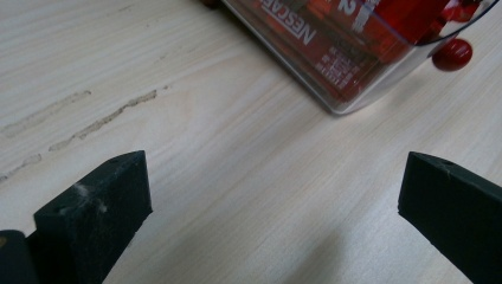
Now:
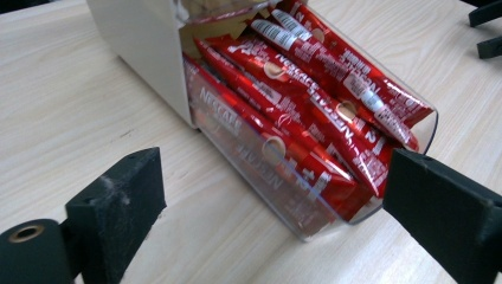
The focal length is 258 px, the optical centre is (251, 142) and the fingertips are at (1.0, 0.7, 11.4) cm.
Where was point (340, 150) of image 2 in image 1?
out of view
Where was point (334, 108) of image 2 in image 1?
out of view
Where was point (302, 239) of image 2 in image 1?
[335, 113]
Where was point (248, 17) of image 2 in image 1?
out of view
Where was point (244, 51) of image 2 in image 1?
out of view
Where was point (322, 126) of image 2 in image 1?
out of view
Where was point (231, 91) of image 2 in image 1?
out of view
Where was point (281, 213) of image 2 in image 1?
[311, 84]
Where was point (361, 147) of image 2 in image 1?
out of view
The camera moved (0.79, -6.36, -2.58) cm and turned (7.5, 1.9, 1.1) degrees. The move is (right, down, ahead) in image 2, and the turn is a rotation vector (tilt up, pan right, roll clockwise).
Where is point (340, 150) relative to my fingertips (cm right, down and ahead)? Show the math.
In image 1: out of view, so can't triangulate
Estimated depth ≈ 14.4 cm
Right of the camera = (x - centre x) * depth / focal length = (340 - 251) * 14.4 / 258 = 5.0 cm
Down from the camera = (y - centre y) * depth / focal length = (150 - 142) * 14.4 / 258 = 0.4 cm
From the fingertips = (right, down, depth) - fingertips = (5.0, 0.4, 14.4) - (1.0, 0.7, 11.4) = (4.0, -0.3, 3.0) cm
Between the fingers? no
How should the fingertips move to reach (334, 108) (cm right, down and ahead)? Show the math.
In image 1: out of view, so can't triangulate
Estimated depth ≈ 16.5 cm
Right of the camera = (x - centre x) * depth / focal length = (334 - 251) * 16.5 / 258 = 5.3 cm
Down from the camera = (y - centre y) * depth / focal length = (108 - 142) * 16.5 / 258 = -2.2 cm
From the fingertips = (right, down, depth) - fingertips = (5.3, -2.2, 16.5) - (1.0, 0.7, 11.4) = (4.3, -2.9, 5.1) cm
Between the fingers? no
